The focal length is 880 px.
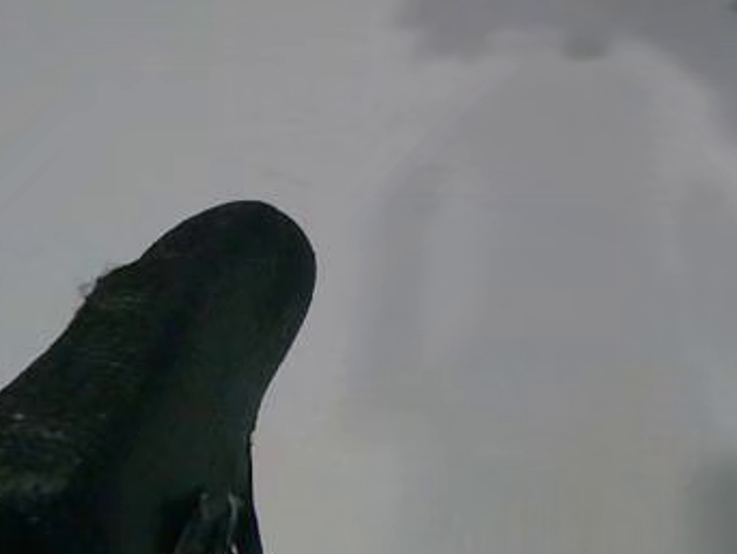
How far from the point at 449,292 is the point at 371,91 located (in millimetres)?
89

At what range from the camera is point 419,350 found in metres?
0.21

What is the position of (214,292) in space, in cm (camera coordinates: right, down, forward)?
(-1.3, 0.1, 8.1)

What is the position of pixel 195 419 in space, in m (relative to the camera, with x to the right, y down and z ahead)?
(-0.014, 0.011, 0.076)

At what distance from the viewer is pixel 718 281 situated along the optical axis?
200 millimetres

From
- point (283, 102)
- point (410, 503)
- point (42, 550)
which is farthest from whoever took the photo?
point (283, 102)

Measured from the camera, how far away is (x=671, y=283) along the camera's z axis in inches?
8.03

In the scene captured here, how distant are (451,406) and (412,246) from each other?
0.05 meters

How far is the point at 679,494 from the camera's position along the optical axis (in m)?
0.17

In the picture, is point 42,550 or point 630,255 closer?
point 42,550

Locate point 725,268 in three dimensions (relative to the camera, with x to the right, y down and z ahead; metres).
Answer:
(0.085, -0.002, 0.201)

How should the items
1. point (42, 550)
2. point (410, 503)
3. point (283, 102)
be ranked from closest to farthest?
1. point (42, 550)
2. point (410, 503)
3. point (283, 102)

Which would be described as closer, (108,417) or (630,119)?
(108,417)

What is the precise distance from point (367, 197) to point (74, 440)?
19.1cm

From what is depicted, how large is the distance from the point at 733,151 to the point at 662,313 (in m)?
0.06

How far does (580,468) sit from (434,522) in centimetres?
3.2

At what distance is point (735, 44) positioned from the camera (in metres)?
0.25

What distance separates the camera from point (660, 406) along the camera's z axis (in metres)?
0.19

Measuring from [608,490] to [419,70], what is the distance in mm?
154

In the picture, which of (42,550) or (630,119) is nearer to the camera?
(42,550)

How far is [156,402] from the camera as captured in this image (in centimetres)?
7.0

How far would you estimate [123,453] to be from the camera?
0.220ft

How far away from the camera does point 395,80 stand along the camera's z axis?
28.1cm
